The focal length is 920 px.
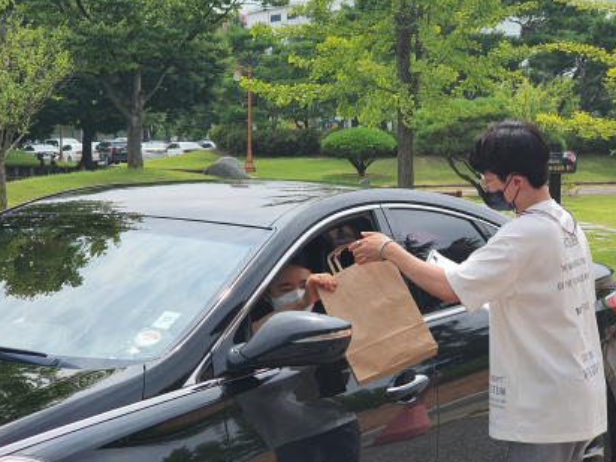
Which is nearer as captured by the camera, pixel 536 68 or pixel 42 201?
pixel 42 201

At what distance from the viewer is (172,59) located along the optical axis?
32655 millimetres

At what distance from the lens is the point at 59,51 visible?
2820 centimetres

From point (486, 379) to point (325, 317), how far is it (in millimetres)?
1115

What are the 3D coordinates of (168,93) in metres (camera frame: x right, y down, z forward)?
(-6.46, -6.36, 42.17)

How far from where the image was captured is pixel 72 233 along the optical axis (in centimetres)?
340

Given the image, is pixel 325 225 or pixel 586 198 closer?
pixel 325 225

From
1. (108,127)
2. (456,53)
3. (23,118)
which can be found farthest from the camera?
(108,127)

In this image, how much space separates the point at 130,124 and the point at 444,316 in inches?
1252

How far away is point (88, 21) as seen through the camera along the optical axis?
30451 millimetres

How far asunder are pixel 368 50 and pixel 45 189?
46.3ft

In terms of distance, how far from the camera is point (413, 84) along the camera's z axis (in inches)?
682

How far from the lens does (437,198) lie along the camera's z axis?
3.95 metres

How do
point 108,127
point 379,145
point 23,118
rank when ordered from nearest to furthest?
point 23,118 → point 379,145 → point 108,127

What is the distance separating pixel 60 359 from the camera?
8.94 feet

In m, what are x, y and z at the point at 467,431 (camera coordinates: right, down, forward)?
(0.59, 0.75, 3.47)

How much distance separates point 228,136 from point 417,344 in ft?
147

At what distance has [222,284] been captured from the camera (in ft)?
9.54

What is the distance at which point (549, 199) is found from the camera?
3.02 meters

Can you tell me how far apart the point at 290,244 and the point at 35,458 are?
3.93ft

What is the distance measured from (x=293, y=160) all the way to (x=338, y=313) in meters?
40.2

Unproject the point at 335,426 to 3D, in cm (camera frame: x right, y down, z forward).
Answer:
(9, 62, 291)
